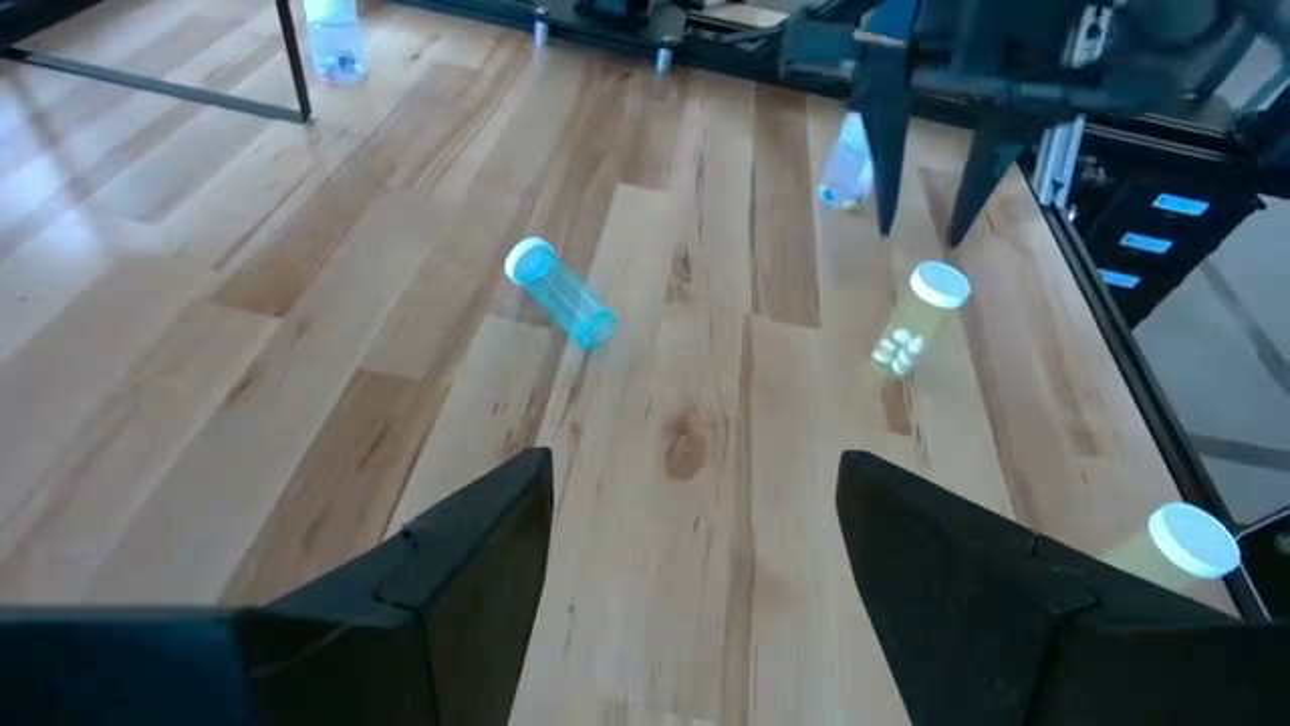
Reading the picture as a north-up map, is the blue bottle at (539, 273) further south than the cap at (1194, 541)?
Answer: No
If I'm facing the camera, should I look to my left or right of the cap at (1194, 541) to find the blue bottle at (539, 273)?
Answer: Right
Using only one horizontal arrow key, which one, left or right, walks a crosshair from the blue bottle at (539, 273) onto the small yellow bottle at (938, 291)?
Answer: Right
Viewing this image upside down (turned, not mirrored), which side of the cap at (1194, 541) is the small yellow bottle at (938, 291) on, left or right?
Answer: Right
